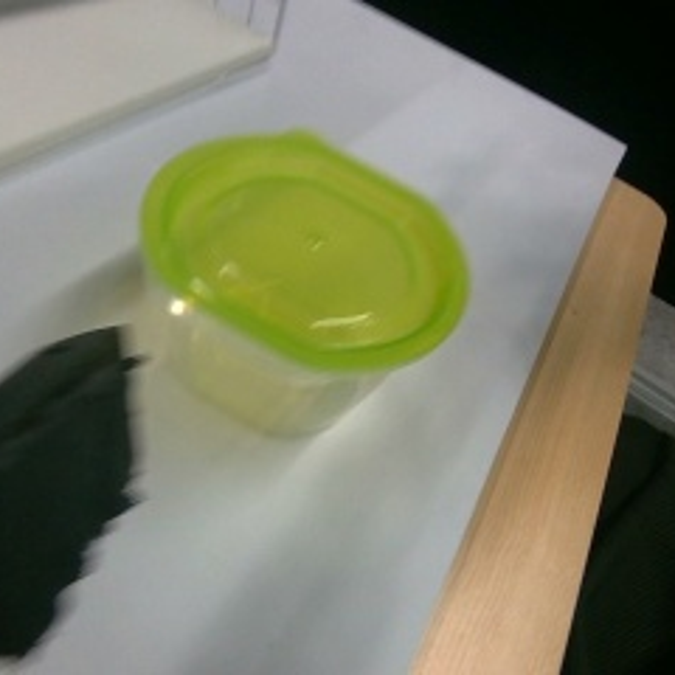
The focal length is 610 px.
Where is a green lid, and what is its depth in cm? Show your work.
Position in the image: (291, 243)
Endpoints: (163, 169), (449, 331)
Apparent span = √((449 − 163)² + (331 − 169)²) = 329 px
True span ≈ 10.0 cm
Depth = focal length × true span ÷ apparent span = 610 × 10.0 ÷ 329 = 18.5 cm
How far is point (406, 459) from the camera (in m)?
0.223
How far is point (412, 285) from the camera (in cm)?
19.5
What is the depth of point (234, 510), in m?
0.190
